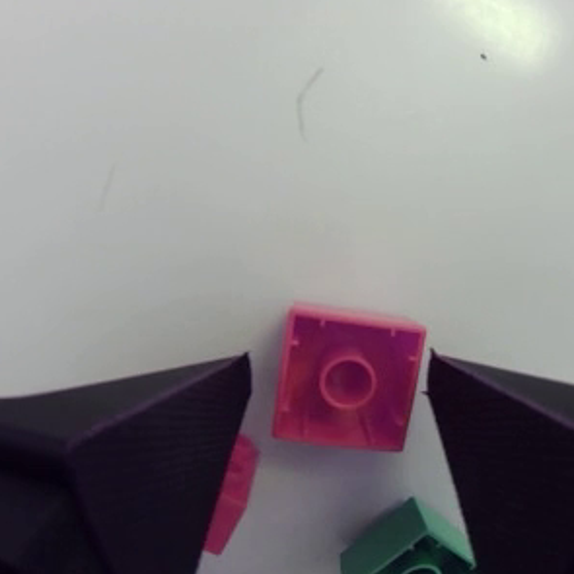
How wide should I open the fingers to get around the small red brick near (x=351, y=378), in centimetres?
3.3 centimetres
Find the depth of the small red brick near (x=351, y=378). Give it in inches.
4.0 inches
